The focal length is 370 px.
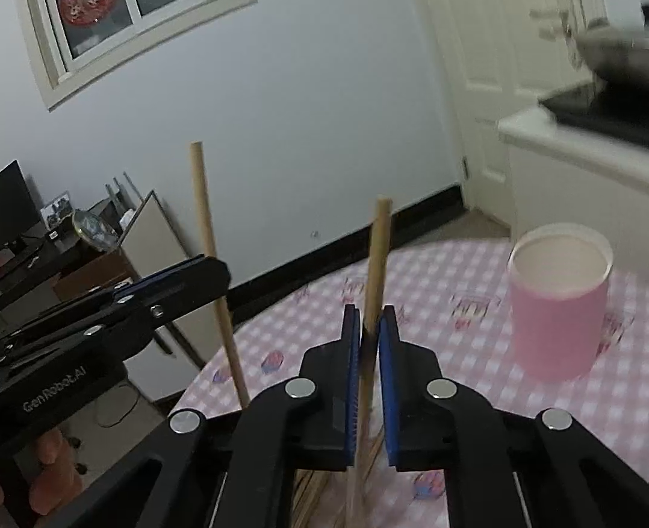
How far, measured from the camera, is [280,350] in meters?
0.421

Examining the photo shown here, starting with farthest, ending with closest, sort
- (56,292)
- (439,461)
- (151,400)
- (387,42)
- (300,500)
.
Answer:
(387,42) → (151,400) → (56,292) → (300,500) → (439,461)

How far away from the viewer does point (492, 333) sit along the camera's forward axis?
326 mm

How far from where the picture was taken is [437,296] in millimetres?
399

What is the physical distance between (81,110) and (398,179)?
149.4 cm

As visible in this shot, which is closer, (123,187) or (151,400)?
(151,400)

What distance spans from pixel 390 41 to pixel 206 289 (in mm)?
1592

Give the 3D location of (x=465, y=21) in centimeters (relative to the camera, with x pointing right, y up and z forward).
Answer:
(50.3, 88.4, 108.4)

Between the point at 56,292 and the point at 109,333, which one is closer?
the point at 109,333

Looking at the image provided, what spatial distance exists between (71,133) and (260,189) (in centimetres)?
90.7

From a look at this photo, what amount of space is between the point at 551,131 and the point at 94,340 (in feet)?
2.008

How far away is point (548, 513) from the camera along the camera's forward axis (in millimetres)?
49

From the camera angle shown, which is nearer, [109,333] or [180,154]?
[109,333]

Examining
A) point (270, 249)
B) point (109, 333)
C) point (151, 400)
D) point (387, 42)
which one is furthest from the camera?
point (270, 249)

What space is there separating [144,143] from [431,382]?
5.224 ft

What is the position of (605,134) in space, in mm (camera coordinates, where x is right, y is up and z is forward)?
(399, 177, 396)

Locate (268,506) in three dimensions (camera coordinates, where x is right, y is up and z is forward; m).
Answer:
(-0.010, -0.040, 0.052)

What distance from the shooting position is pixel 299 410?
3.01 inches

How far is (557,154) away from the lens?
0.450 meters

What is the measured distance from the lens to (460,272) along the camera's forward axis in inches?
16.30

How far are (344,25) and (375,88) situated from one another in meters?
0.317

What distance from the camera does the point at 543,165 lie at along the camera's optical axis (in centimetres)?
49.1

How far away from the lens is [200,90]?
1333mm
